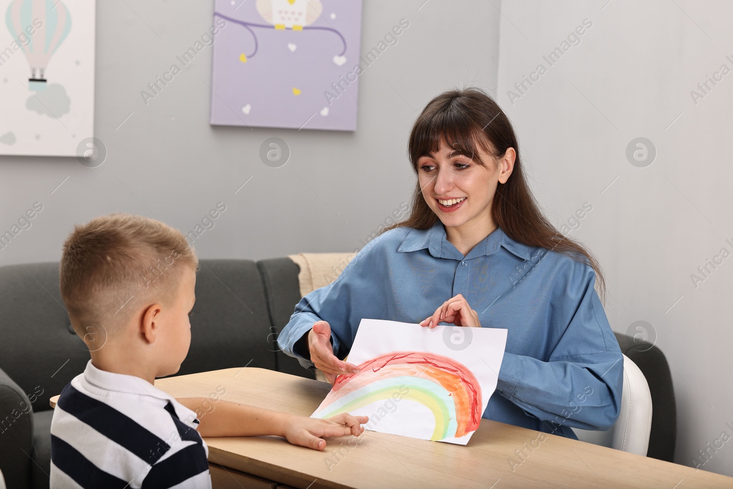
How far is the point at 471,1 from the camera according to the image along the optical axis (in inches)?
130

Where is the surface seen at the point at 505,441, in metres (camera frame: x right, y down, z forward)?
(0.24, 0.34, 1.14)

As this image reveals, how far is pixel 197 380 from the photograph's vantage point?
1479mm

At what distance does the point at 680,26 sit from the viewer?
2.03 metres

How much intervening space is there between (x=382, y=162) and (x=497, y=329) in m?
2.12

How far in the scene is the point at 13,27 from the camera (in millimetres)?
2443

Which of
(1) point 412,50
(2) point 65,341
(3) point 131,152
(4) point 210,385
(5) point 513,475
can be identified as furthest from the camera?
(1) point 412,50

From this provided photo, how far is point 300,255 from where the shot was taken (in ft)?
9.40

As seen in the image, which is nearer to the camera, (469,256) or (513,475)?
(513,475)

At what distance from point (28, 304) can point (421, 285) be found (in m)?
1.52

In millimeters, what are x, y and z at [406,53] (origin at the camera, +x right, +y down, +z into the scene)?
(196, -935, 3240)

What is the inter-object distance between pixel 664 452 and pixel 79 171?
233 centimetres

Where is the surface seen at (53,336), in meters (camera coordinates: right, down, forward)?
(-1.08, 0.32, 2.28)

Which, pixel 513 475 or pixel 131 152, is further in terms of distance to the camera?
pixel 131 152

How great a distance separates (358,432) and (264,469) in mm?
162

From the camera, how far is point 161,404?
0.91m

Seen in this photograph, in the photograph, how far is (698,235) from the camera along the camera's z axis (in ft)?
6.29

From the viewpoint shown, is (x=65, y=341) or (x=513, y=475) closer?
(x=513, y=475)

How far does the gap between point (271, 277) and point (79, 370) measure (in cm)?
80

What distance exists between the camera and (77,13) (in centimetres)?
255

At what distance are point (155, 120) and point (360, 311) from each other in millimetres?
1605

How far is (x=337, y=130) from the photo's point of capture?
312 cm

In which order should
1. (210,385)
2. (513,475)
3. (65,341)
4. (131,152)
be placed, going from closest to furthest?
(513,475) < (210,385) < (65,341) < (131,152)
